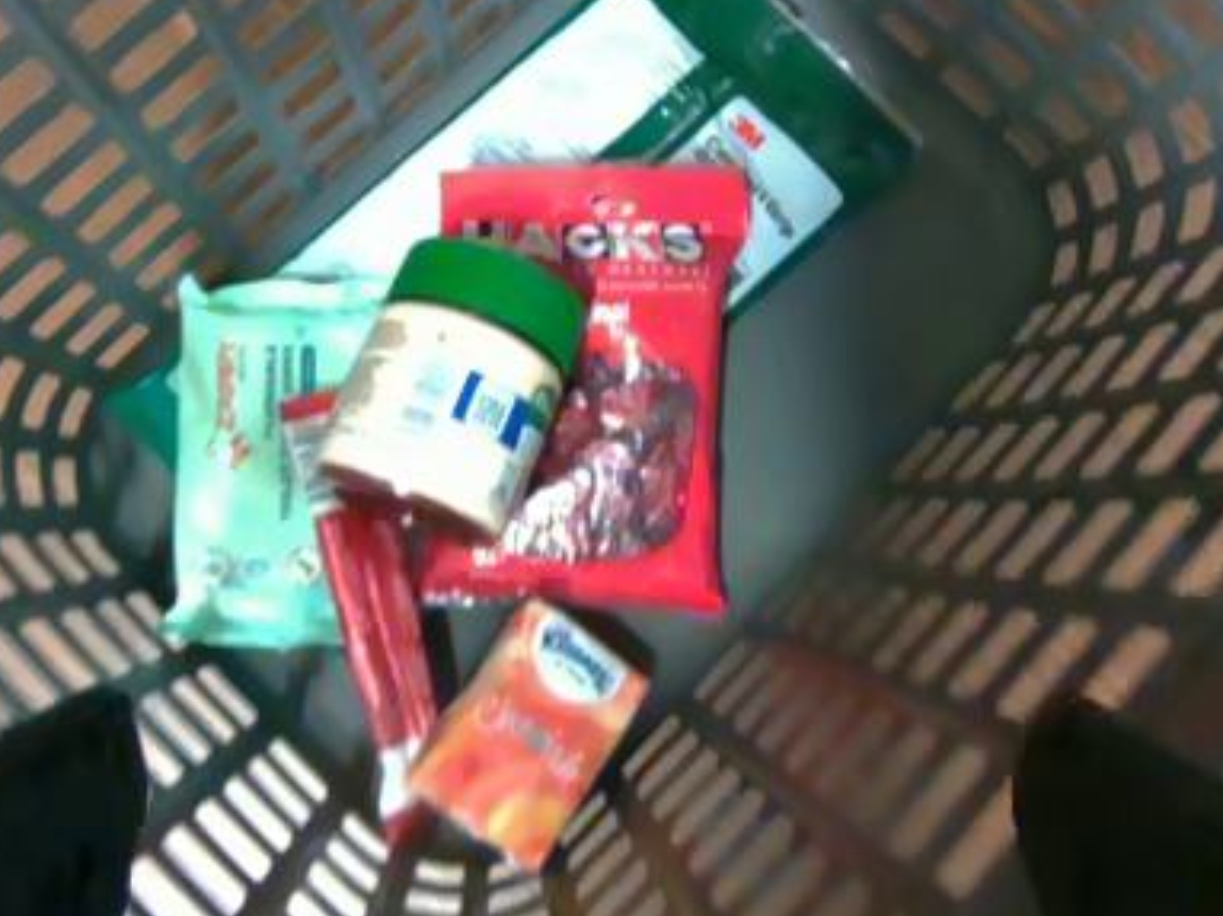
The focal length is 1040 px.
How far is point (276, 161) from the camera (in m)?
0.362
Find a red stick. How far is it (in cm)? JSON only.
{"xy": [368, 617], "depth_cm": 35.5}
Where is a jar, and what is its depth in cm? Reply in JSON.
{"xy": [448, 378], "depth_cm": 31.4}
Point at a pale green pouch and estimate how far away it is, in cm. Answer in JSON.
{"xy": [225, 445], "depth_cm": 35.9}
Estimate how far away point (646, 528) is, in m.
0.370
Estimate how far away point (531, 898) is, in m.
0.323
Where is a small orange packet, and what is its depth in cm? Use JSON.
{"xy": [525, 732], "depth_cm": 34.4}
